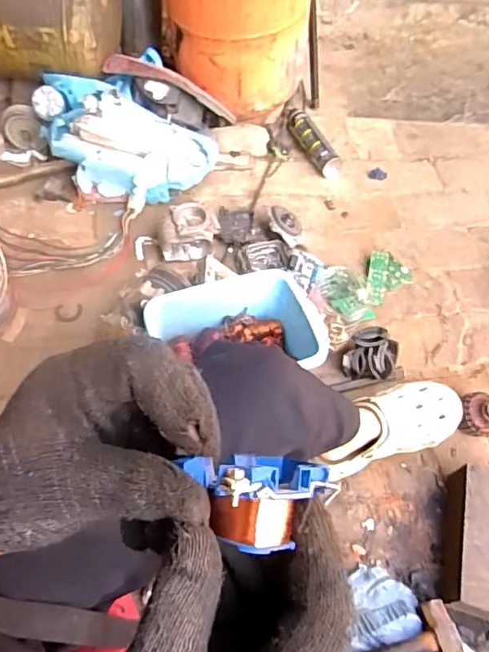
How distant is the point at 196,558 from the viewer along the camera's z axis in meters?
0.184

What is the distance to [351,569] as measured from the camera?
0.823m

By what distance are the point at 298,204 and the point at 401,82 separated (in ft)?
1.796

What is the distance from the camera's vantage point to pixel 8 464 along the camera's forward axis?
0.206 m

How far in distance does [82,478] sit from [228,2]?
3.749 ft

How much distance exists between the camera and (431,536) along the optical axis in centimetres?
84.7

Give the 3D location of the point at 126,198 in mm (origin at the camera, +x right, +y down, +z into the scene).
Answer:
(-261, -266, 1168)

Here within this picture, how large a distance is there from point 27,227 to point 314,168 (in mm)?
673

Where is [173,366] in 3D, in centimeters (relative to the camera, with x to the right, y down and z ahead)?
(-2.9, 1.7, 20.7)

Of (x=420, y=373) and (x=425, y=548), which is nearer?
(x=425, y=548)

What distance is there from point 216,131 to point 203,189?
15.5 centimetres

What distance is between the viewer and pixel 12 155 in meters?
1.271

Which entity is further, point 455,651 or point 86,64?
point 86,64

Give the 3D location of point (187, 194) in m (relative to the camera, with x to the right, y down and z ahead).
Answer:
(-0.137, -0.291, 1.250)

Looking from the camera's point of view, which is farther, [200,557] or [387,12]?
[387,12]

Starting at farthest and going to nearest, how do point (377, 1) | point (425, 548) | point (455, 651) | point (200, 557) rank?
point (377, 1) → point (425, 548) → point (455, 651) → point (200, 557)

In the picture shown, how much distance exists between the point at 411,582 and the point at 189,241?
0.740 meters

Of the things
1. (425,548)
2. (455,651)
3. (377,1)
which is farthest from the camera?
(377,1)

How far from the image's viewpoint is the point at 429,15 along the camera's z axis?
162.0 cm

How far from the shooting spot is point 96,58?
45.56 inches

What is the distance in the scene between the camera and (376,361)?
97.3 centimetres

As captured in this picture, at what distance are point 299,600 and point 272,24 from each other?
1187mm

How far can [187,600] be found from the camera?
17.8cm
